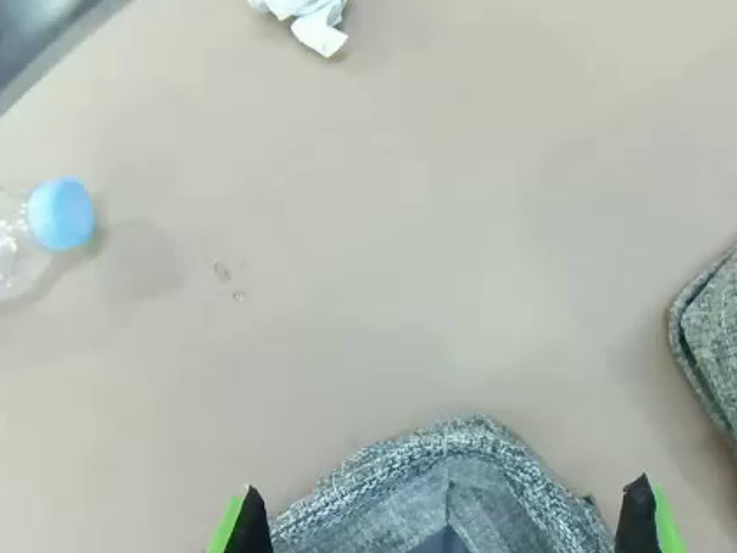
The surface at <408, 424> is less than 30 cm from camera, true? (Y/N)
Y.
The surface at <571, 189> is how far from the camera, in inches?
9.5 in.
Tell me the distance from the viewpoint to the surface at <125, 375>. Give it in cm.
26.8 cm.
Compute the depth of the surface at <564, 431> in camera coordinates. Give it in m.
0.224 m.
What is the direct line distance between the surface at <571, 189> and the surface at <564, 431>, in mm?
94 mm.
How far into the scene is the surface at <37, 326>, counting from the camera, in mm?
284 mm.
